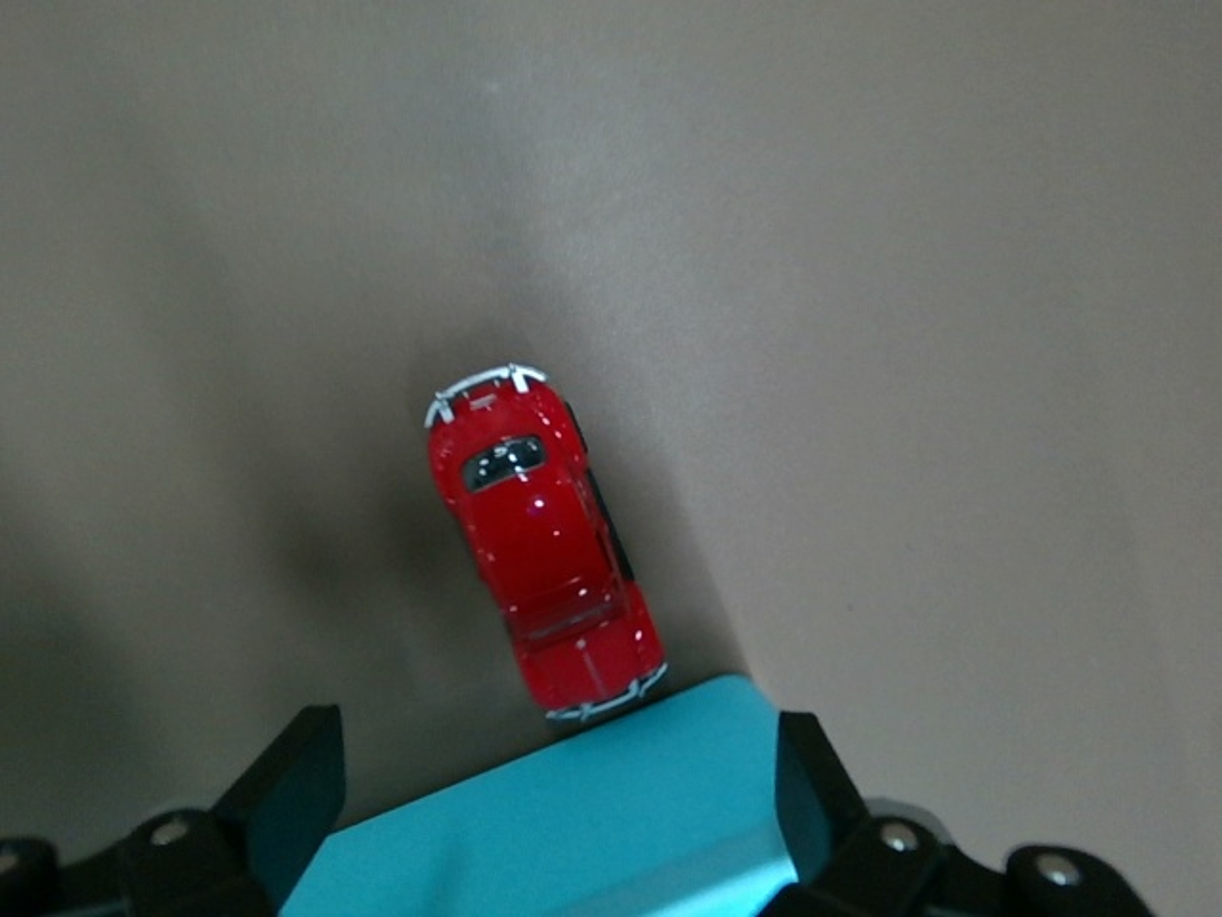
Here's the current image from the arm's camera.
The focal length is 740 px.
Q: For this image, determine the depth of the toy located at column 506, row 444. Give it in cm. Number only.
A: 21
Q: Can you estimate how wide the toy located at column 506, row 444 actually is in cm? Number only.
A: 4
Q: What does the toy located at column 506, row 444 measure lengthwise in cm? Number only.
A: 11
